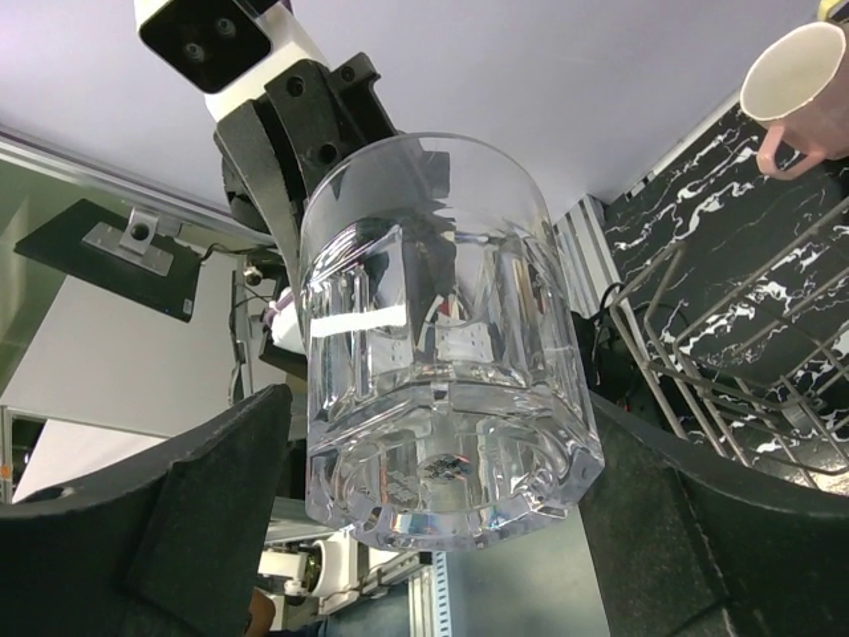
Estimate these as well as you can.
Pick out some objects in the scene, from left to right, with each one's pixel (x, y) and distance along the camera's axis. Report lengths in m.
black flat monitor: [89, 242]; 0.719 m
metal wire dish rack: [778, 402]; 0.481 m
pink mug: [797, 88]; 0.446 m

